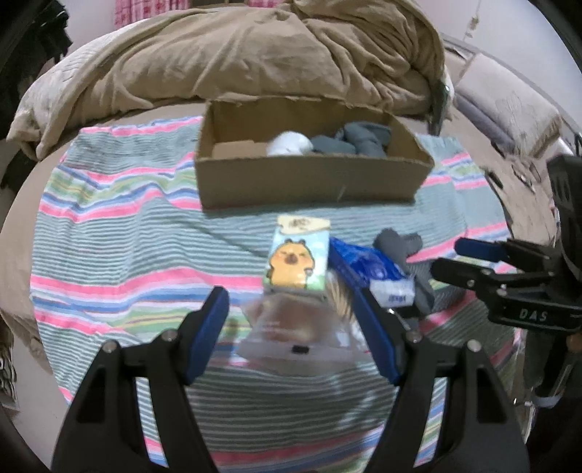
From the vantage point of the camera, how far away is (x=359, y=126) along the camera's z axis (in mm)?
269

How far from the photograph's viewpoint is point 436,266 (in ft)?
0.464

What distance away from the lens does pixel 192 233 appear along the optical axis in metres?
0.188

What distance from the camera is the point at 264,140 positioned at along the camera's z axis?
280 millimetres

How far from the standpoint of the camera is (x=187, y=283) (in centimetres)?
16.0

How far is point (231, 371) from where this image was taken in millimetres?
109

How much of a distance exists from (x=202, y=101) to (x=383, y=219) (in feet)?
1.475

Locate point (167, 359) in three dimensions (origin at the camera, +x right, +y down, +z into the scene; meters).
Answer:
(-0.043, 0.043, 0.060)

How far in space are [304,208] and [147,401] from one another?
0.216 m

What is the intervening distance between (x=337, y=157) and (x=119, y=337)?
24.2 centimetres

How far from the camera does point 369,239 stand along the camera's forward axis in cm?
21.9

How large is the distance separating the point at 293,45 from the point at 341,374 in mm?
560

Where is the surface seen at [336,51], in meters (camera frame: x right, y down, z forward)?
(0.111, -0.429, 0.380)

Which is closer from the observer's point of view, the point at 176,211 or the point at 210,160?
the point at 210,160

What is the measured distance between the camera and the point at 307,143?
0.801 ft

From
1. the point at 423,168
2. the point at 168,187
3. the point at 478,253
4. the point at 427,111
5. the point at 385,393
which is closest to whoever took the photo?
the point at 385,393

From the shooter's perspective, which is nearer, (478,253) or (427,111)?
(478,253)
